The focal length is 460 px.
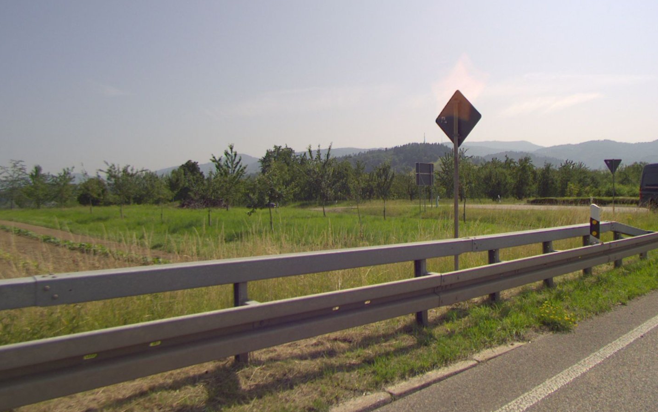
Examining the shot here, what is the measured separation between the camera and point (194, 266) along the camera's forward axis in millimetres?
14760

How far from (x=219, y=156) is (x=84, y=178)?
36.2 ft

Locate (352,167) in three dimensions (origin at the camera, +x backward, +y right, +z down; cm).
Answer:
(-7334, 387, -603)

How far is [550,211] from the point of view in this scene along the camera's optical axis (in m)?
28.9

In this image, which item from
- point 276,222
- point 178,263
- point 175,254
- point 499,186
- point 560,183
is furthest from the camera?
point 560,183

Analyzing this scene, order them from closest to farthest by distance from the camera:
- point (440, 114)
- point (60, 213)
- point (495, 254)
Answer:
point (440, 114) < point (495, 254) < point (60, 213)

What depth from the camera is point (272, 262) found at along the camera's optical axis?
50.0 feet

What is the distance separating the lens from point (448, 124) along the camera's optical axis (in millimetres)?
6706

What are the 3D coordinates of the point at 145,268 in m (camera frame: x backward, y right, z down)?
(-14.63, -5.60, 1.83)

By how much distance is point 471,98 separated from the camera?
6373mm

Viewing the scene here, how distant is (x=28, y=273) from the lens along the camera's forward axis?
14.3m

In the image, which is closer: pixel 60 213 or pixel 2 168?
pixel 60 213

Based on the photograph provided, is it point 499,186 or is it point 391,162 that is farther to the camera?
point 499,186

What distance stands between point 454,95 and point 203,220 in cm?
2552

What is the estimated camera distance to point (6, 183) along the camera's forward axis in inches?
2253

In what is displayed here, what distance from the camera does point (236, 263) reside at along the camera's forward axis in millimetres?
15875

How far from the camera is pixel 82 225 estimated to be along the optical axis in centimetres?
3047

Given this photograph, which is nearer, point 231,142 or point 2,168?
point 231,142

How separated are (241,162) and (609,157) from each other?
30.0 m

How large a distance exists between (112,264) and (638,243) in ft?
48.6

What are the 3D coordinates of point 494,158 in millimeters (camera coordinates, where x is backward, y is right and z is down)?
(-71713, 26674, -7368)

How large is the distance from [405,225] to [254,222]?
28.5ft

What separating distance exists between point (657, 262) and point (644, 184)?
18.7 m
